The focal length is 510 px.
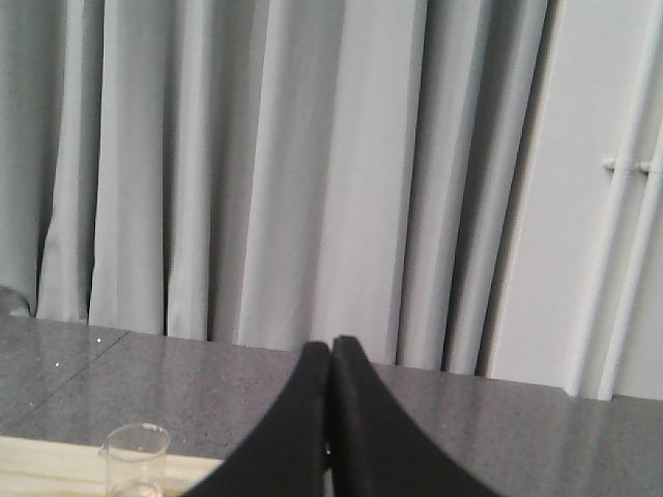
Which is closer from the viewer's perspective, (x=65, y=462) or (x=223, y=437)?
(x=65, y=462)

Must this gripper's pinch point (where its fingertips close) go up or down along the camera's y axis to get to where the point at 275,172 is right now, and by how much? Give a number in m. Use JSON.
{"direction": "up", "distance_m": 0.126}

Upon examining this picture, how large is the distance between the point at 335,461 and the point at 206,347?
0.713 meters

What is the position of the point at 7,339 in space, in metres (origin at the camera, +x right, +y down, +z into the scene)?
(-0.462, 0.143, 0.722)

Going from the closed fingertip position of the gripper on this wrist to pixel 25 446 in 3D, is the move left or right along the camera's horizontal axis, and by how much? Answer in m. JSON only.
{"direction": "left", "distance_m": 0.289}

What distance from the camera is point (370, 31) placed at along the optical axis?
0.710 m

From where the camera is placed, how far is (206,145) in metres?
0.734

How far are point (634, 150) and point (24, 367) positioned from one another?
849mm

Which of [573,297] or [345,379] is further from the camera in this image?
[573,297]

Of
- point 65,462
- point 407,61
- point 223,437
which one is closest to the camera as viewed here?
point 65,462

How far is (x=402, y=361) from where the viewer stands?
0.793m

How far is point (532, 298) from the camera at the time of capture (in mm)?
757

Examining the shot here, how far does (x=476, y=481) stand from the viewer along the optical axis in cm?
6.5

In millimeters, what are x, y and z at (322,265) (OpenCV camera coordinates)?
(-20, 44, 789)

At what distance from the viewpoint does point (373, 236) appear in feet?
2.471

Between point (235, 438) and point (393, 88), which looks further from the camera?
point (393, 88)

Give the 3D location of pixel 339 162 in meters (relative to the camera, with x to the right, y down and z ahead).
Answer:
(0.005, -0.113, 0.759)

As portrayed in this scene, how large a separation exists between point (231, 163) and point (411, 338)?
38.3 cm

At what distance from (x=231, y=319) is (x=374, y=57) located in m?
0.449

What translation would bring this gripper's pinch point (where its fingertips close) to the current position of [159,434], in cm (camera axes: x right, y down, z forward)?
(-14.6, 13.0, 30.4)

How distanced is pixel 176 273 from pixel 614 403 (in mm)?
679

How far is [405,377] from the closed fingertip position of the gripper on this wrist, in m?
0.662

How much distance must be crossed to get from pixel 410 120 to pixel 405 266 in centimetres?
21.6

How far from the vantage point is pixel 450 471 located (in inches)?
2.63

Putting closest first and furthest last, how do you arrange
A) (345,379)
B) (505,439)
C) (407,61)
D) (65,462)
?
(345,379)
(65,462)
(505,439)
(407,61)

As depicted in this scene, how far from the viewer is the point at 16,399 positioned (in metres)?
0.579

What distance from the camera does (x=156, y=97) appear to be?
0.736 m
